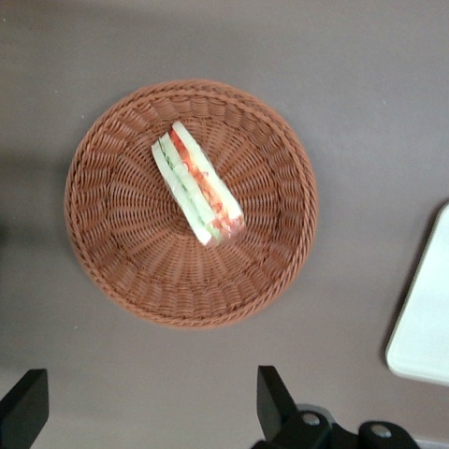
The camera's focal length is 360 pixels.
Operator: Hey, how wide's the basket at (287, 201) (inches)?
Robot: 11.5
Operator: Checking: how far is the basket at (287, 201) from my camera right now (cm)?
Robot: 44.7
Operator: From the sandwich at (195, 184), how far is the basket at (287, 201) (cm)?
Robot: 13.5
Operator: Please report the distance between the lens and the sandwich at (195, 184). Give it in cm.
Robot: 37.1
